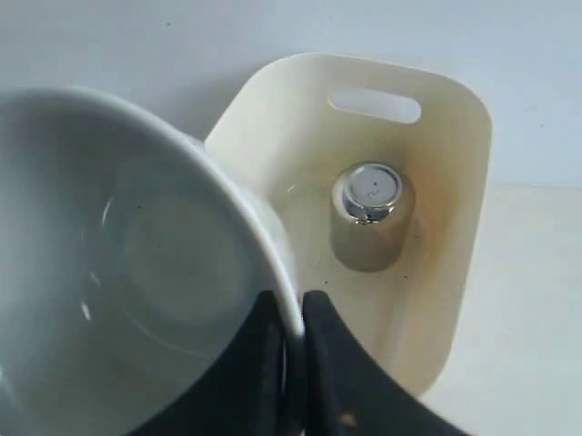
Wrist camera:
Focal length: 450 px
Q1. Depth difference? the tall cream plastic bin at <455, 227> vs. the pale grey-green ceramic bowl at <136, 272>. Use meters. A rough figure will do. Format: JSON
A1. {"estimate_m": 0.15}

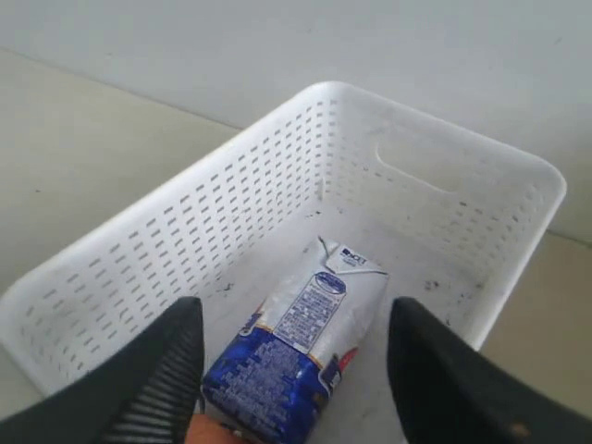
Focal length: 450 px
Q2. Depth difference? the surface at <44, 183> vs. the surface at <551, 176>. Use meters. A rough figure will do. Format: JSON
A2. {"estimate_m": 0.12}

